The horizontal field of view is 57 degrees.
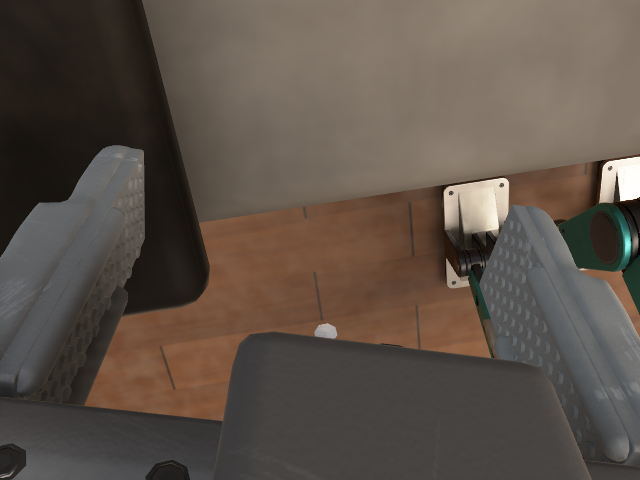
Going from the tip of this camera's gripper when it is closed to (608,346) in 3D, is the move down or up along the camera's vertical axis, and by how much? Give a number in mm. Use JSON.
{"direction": "down", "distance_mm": 25}

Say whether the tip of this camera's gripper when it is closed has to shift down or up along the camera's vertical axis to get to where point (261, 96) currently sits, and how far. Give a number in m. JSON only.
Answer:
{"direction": "up", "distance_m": 0.047}

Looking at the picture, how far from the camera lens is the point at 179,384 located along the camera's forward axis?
1174mm

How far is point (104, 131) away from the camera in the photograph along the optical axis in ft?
0.604

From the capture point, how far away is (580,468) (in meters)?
0.049

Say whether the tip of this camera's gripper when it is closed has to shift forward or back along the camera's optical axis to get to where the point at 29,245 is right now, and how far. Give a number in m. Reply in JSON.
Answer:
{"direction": "back", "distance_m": 0.050}

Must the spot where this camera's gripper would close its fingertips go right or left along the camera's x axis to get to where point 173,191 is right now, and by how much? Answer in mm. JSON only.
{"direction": "left", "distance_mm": 51}

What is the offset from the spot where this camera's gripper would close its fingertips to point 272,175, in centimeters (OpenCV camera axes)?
(-1.9, -2.0, 6.7)

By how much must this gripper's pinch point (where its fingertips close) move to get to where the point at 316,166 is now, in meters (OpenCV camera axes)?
(-0.002, -0.023, 0.067)

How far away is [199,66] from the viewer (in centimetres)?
20.4

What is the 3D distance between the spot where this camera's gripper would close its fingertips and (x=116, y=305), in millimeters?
57

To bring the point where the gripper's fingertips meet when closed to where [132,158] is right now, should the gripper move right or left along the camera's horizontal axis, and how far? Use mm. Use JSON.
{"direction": "left", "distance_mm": 46}

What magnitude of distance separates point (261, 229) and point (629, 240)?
612mm

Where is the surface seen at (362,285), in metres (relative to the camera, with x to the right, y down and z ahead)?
(0.080, 0.086, 1.103)

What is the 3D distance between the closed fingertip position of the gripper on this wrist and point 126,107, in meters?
0.075

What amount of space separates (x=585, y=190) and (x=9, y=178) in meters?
1.039

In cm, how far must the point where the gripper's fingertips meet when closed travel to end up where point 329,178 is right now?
7.2

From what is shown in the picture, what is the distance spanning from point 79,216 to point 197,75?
103mm

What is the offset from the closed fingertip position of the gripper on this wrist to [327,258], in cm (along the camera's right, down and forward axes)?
(1.3, 3.9, 91.2)

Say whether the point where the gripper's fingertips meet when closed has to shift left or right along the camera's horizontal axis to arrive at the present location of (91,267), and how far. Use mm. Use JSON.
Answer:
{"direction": "left", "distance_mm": 43}
